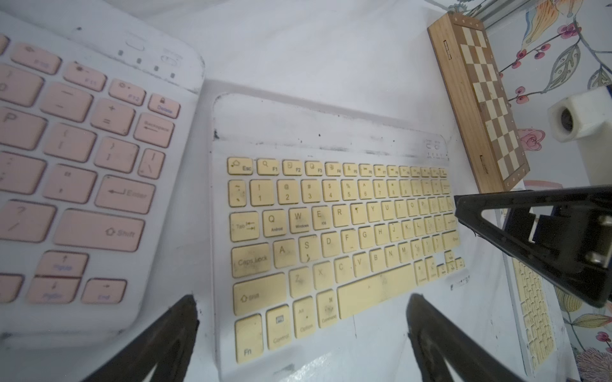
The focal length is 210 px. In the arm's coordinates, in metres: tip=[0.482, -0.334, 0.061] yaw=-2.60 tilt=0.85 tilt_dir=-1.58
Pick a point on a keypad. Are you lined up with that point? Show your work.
Keypad: at (338, 238)
Where the gripper would land if lowered straight down: (277, 294)
Gap right in the image: about 0.044 m
Gap up in the image: about 0.028 m
Image right, in the arm's axes = (cos(yaw), sin(yaw)) = (cos(-2.60), sin(-2.60)) = (-0.857, -0.516)
Image up, in the arm's axes = (-sin(yaw), cos(yaw)) = (0.516, -0.857)
Move = gap right * image right + gap up * image up = 0.044 * (-0.857, -0.516) + 0.028 * (0.516, -0.857) = (-0.023, -0.047) m
Target = tip + move = (0.482, -0.334) + (-0.023, -0.047) = (0.459, -0.381) m
Length of the move = sqrt((-0.023)^2 + (-0.047)^2) = 0.052 m
Lined up (within 0.02 m)? 0.052 >= 0.02, so no
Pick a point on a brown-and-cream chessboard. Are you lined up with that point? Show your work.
Brown-and-cream chessboard: at (480, 99)
Where the gripper would land if lowered straight down: (277, 294)
Gap right in the image: about 0.281 m
Gap up in the image: about 0.200 m
Image right, in the arm's axes = (cos(yaw), sin(yaw)) = (cos(-2.60), sin(-2.60)) = (-0.857, -0.516)
Image up, in the arm's axes = (-sin(yaw), cos(yaw)) = (0.516, -0.857)
Move = gap right * image right + gap up * image up = 0.281 * (-0.857, -0.516) + 0.200 * (0.516, -0.857) = (-0.138, -0.316) m
Target = tip + move = (0.482, -0.334) + (-0.138, -0.316) = (0.344, -0.650) m
Length of the move = sqrt((-0.138)^2 + (-0.316)^2) = 0.345 m
Lined up (within 0.02 m)? 0.345 >= 0.02, so no
